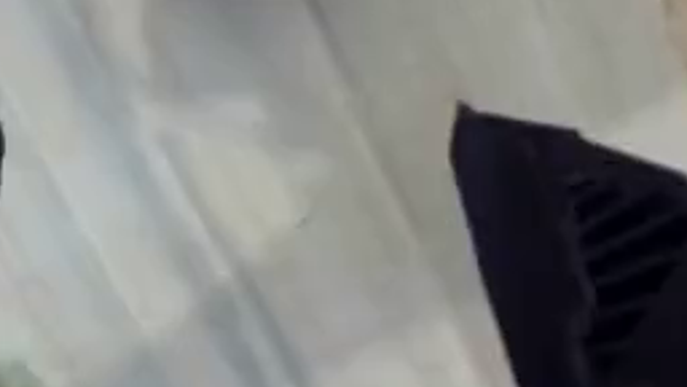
Question: Estimate, in the real 3D scene, the distance from the point at x=119, y=200 to the point at x=492, y=79. A rough figure will do. Use a full sentence.
Answer: In the real scene, the point at x=119, y=200 and the point at x=492, y=79 are separated by 18 centimetres, point to point.

Question: How far does the point at x=401, y=369 sit from the point at x=275, y=194? A rough figure will do. Use a full sentence.
Answer: The point at x=275, y=194 and the point at x=401, y=369 sit about 11 centimetres from each other.

Question: The point at x=181, y=73 from the point at x=417, y=79, distance? A rough figure will do. Use a full sentence.
Answer: Between the point at x=181, y=73 and the point at x=417, y=79, the distance is 11 centimetres.

